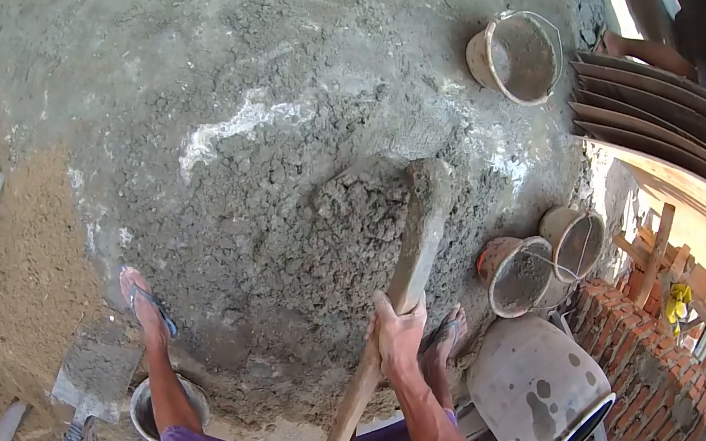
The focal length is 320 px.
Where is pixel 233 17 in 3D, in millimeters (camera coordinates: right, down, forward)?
(-241, -461, 564)

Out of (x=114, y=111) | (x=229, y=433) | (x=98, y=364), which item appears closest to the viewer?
(x=114, y=111)

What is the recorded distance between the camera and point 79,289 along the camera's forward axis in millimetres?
625

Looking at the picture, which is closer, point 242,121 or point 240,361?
point 242,121

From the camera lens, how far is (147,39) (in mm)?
535

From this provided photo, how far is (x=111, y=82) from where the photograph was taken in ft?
1.777

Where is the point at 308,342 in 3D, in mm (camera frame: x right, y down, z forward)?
(-120, 349, 860)

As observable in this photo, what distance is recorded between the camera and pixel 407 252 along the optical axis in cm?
47.9

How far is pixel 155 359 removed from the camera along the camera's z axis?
60.5 cm

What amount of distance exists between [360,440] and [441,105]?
0.824 meters

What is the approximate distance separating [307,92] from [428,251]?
0.429m

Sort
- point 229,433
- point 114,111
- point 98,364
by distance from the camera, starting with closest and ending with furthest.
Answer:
point 114,111 → point 98,364 → point 229,433

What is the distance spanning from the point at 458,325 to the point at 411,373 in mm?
581

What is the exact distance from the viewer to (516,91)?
739 mm

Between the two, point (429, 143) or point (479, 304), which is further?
point (479, 304)

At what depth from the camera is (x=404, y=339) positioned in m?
0.437

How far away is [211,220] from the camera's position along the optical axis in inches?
25.14

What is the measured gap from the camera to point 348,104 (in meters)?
0.680

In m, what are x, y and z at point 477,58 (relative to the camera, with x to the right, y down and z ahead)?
(0.321, -0.399, 0.668)

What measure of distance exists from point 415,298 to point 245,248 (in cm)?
40.0

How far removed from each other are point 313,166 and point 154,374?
0.603 metres

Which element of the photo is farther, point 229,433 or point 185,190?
point 229,433

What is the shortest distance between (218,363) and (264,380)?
172mm
